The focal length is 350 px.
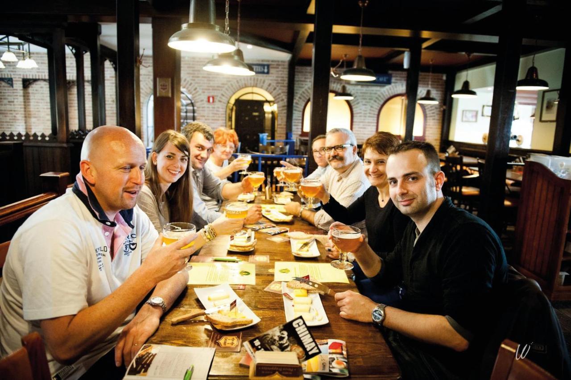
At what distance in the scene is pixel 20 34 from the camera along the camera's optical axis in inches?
265

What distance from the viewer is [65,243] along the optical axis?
116 cm

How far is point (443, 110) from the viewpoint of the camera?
11.6 metres

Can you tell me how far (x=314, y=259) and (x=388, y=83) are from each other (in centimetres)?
1055

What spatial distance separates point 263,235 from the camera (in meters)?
2.30

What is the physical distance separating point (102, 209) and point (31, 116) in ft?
39.7

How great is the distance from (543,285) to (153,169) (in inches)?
154

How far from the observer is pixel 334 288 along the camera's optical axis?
1532 millimetres

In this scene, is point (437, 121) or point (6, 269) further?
point (437, 121)

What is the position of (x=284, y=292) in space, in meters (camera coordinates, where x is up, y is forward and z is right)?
(-0.42, 1.44, 0.00)

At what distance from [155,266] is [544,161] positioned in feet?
13.6

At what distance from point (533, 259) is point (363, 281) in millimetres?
2760

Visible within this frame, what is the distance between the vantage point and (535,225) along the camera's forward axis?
12.5 ft

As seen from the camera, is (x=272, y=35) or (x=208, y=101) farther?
(x=208, y=101)

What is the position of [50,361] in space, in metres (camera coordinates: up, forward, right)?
(-0.59, 1.20, -0.80)

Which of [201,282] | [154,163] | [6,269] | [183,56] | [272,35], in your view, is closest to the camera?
[6,269]

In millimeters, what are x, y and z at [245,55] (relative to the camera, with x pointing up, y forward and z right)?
(4037, 10523, -1208)

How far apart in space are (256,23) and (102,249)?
5850mm

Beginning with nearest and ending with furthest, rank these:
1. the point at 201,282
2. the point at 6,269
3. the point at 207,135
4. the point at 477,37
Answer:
the point at 6,269 → the point at 201,282 → the point at 207,135 → the point at 477,37

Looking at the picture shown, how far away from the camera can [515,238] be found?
13.5ft

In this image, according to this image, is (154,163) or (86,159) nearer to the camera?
(86,159)

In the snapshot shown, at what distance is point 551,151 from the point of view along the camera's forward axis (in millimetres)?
7551

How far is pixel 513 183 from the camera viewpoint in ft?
18.5
